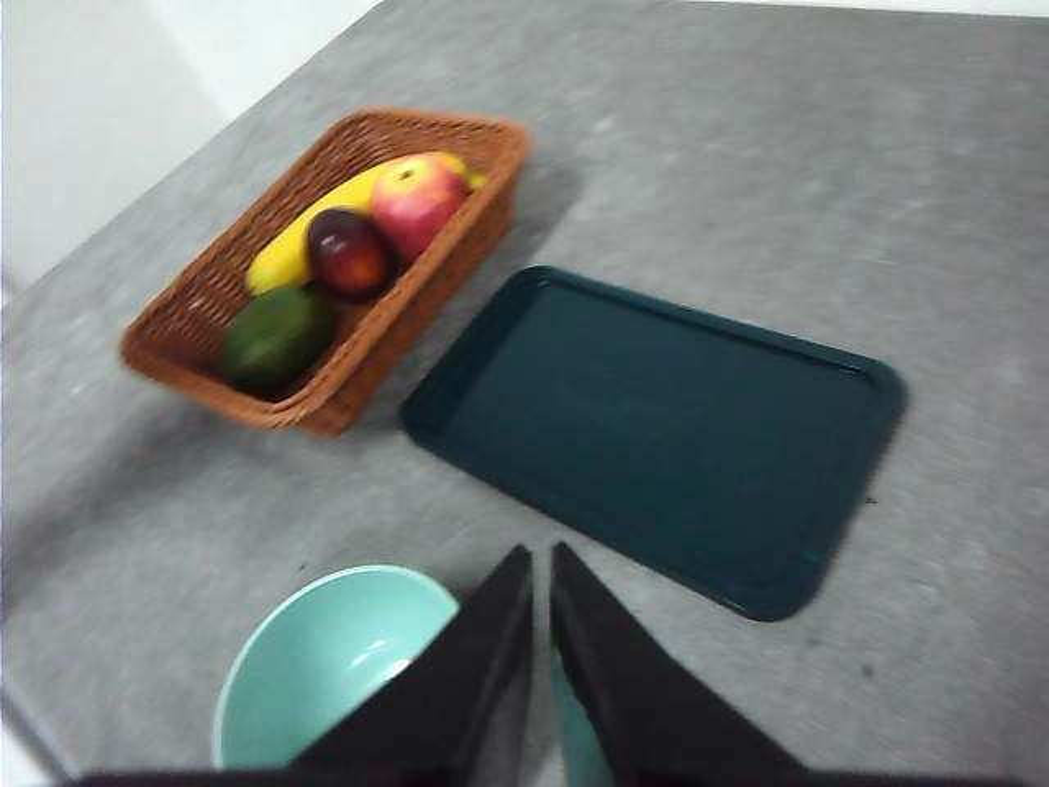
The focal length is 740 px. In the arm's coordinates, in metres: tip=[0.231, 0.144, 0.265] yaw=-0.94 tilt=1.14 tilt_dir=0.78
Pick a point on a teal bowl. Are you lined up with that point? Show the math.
Teal bowl: at (354, 627)
Spot straight below the gripper: below the picture
Error right in the picture ≈ -0.158 m
Error up in the picture ≈ 0.103 m
Picture right, in the arm's axes = (cos(yaw), sin(yaw)) = (cos(-0.94), sin(-0.94)) = (0.590, -0.808)
Picture up, in the arm's axes = (-sin(yaw), cos(yaw)) = (0.808, 0.590)
Move = error right · picture right + error up · picture up = -0.158 · (0.590, -0.808) + 0.103 · (0.808, 0.590) = (-0.010, 0.188) m
Goal = tip + move = (0.231, 0.144) + (-0.010, 0.188) = (0.221, 0.332) m
Distance to move = √((-0.010)² + 0.188²) = 0.188 m
Lined up (within 0.02 m)? 0.188 ≥ 0.02, so no
